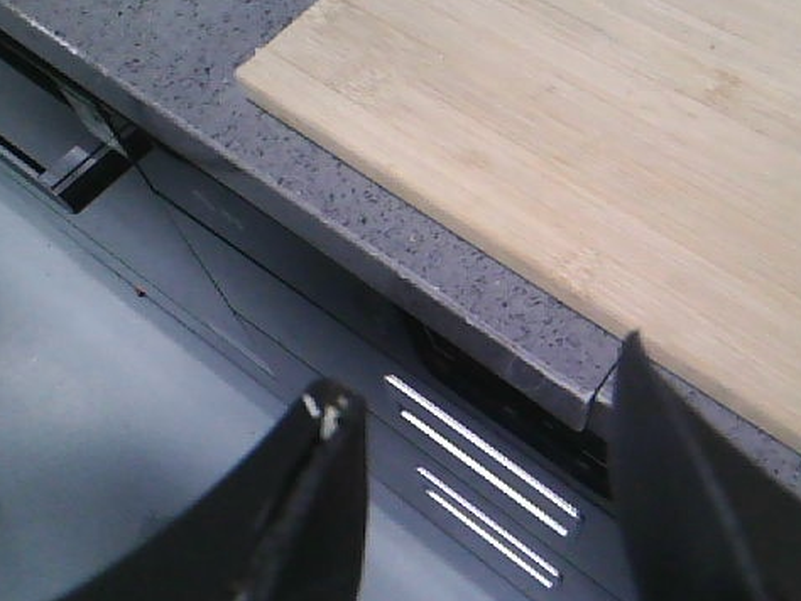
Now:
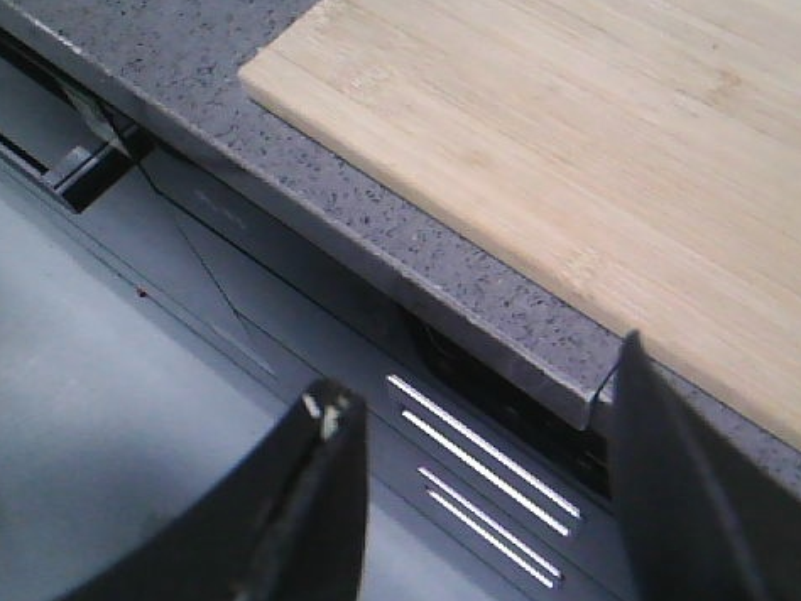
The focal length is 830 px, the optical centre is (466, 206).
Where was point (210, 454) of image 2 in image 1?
[209, 454]
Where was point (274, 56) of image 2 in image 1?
[271, 57]
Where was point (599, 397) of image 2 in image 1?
[596, 398]
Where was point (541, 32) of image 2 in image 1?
[539, 33]
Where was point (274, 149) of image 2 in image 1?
[271, 150]
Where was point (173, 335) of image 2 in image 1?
[172, 335]
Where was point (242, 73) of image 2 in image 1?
[239, 73]
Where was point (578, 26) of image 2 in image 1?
[576, 26]
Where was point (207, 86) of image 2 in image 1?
[204, 87]
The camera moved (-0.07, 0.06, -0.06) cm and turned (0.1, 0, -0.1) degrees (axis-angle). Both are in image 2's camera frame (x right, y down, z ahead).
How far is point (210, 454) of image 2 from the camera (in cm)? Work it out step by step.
Match in image 1: (209, 454)
Lens distortion: small
With the camera's turn undone = (209, 454) rotated by (-0.1, 0, 0.1) degrees = (208, 455)
Disparity in x = 208 - 210 = -2 px, too small to triangulate
Depth by eye: about 114.3 cm
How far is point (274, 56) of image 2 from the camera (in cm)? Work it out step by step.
Match in image 1: (271, 57)
Lens distortion: small
With the camera's turn undone = (271, 57) rotated by (-0.1, 0, 0.1) degrees = (271, 58)
Disparity in x = 271 - 274 = -3 px, too small to triangulate
Depth by eye: about 39.0 cm
